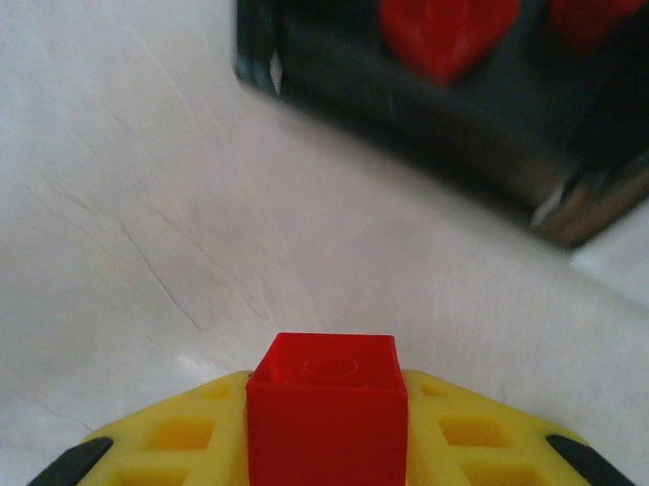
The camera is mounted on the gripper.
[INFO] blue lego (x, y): no blue lego visible
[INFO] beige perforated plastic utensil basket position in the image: not found
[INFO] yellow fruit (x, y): no yellow fruit in view
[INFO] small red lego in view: true
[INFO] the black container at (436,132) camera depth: 112 mm
